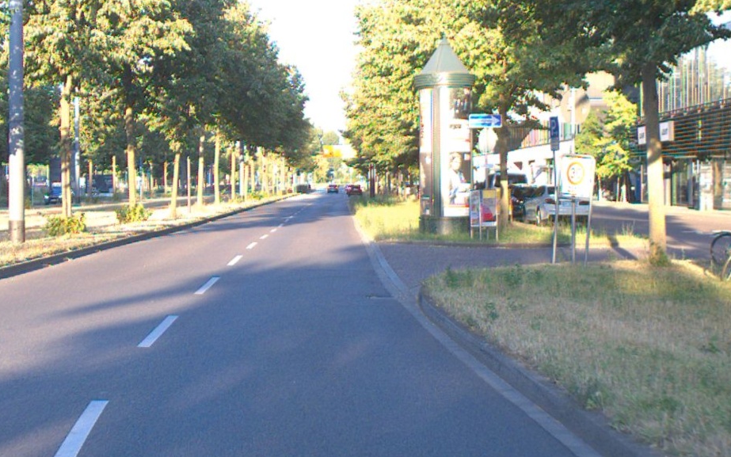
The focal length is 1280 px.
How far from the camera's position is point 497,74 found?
3878cm

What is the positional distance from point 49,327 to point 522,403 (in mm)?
5951

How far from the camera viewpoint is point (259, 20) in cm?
6050

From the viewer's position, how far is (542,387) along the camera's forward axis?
9.27 meters

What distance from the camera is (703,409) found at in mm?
7660

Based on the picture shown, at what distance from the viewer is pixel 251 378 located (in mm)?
9966

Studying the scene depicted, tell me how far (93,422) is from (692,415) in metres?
3.60

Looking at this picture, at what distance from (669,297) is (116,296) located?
23.4 feet

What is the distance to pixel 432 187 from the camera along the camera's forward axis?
36252 mm

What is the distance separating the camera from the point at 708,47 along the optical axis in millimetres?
19489

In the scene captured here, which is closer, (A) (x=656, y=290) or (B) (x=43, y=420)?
(B) (x=43, y=420)

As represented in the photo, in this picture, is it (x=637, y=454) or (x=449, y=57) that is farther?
(x=449, y=57)

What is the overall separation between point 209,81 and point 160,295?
115 ft

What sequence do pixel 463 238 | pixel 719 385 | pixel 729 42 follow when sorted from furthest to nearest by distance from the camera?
pixel 463 238 > pixel 729 42 > pixel 719 385

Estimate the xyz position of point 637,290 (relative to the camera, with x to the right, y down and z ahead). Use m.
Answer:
(3.48, 0.75, 16.91)

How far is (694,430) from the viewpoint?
7.22m

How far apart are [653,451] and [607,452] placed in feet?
1.81

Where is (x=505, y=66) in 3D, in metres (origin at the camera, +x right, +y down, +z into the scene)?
(4.40, -4.87, 40.69)

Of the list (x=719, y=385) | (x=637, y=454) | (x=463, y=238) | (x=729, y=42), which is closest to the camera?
(x=637, y=454)

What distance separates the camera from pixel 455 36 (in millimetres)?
39142

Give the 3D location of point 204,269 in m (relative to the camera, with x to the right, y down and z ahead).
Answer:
(-2.82, 0.69, 22.35)

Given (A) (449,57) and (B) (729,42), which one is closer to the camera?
(B) (729,42)

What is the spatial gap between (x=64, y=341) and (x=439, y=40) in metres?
27.5
